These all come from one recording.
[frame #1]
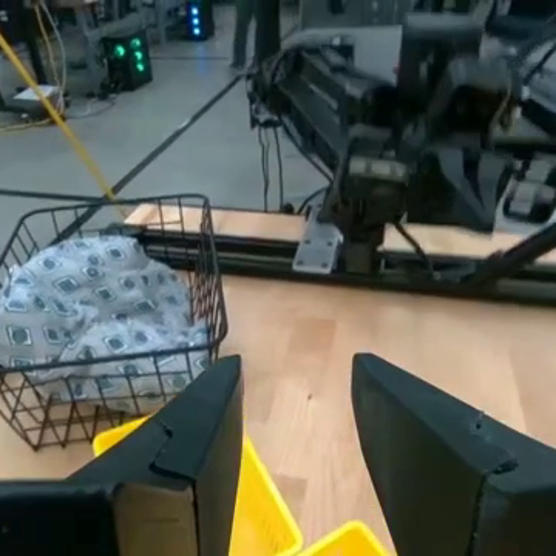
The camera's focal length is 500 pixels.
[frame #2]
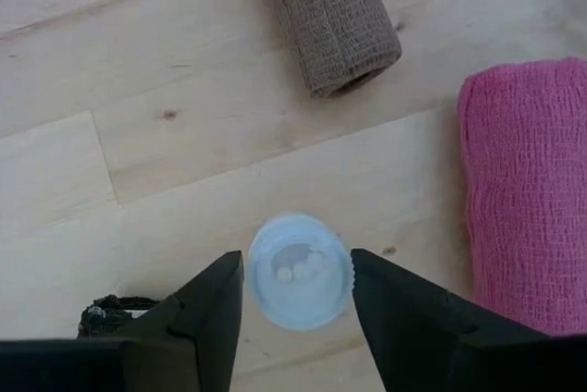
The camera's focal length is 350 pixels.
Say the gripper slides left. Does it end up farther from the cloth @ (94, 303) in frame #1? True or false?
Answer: false
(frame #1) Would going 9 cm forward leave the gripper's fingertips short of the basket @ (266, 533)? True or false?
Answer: true
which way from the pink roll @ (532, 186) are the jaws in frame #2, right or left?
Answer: left
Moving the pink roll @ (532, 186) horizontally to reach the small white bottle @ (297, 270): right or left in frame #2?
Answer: left
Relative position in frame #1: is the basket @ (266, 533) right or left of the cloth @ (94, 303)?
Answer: right
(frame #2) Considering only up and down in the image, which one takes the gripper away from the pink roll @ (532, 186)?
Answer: down
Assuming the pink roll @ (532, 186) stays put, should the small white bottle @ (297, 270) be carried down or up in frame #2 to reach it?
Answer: up
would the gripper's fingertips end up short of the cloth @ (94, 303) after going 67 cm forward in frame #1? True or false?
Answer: false
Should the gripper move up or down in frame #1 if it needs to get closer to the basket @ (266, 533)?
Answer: down
